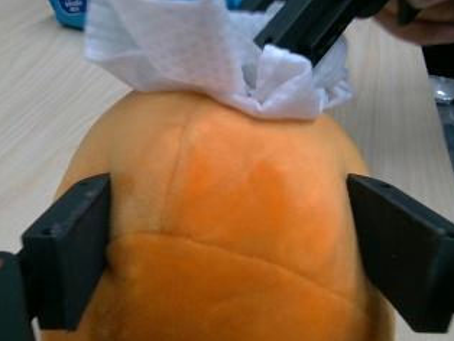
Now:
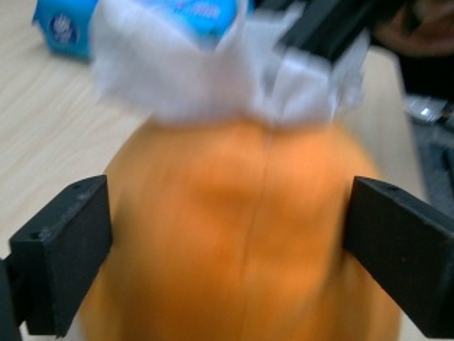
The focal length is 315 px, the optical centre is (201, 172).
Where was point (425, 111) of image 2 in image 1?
[441, 91]
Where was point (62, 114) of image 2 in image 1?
[76, 84]
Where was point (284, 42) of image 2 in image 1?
moved
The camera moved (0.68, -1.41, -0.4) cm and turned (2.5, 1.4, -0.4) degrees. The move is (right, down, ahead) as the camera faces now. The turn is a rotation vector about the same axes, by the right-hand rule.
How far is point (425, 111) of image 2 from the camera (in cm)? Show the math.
Match in image 1: (441, 91)
Lens distortion: small
Corrected for the turn = (441, 91) rotated by (-2.5, -1.4, 0.4) degrees = (427, 108)
Parallax in y = 108 - 111 = -3 px, too small to triangulate
Estimated depth ≈ 139.3 cm
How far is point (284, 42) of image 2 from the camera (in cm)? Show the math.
Match in image 1: it moved, so can't triangulate
Estimated depth ≈ 9.9 cm
